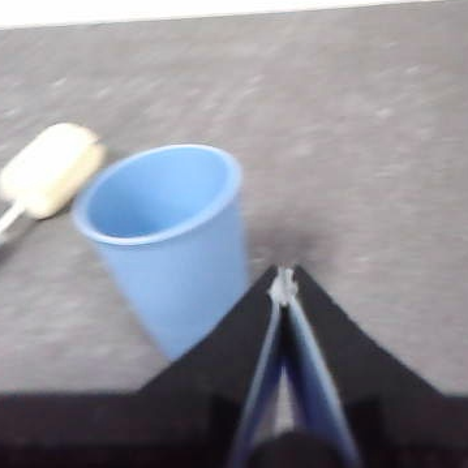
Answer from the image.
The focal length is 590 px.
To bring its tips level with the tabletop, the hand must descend 175 mm.
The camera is 271 mm above the tabletop.
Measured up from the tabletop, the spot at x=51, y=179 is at 31 mm.
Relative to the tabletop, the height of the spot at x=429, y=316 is 0 mm.
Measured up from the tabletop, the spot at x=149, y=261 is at 89 mm.
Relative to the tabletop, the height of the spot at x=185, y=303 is 53 mm.
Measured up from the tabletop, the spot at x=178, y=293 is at 62 mm.
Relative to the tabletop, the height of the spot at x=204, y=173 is 87 mm.
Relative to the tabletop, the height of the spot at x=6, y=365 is 0 mm.
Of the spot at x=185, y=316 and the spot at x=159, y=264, the spot at x=159, y=264 is higher.
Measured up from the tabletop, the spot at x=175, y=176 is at 85 mm.
